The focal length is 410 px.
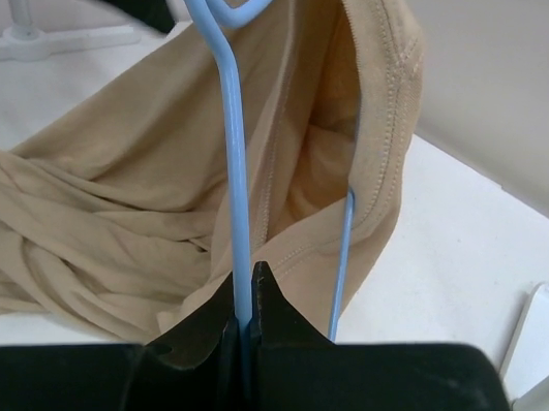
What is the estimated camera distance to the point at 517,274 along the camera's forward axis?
0.46 meters

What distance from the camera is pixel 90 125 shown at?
0.36 meters

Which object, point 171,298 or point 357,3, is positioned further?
point 171,298

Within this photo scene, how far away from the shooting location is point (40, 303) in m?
0.30

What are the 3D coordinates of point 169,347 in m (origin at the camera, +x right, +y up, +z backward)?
(-0.020, -0.026, -0.074)

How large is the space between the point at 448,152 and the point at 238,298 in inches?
25.13

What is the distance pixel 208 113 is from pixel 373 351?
0.32 m

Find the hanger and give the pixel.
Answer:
(234, 155)

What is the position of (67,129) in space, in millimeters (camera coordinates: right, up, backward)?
(-187, 68, -366)

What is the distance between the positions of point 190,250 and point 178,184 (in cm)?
6.1

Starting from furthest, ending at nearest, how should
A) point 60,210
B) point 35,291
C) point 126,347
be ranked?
1. point 60,210
2. point 35,291
3. point 126,347

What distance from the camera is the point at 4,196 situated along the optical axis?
33.7 centimetres

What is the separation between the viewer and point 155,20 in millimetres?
197

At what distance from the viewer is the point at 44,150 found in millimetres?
376

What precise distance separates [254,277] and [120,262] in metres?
0.23

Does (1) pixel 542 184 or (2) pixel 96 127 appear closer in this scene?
(2) pixel 96 127

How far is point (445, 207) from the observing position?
0.53 meters

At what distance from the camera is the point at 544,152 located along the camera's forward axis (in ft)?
1.85
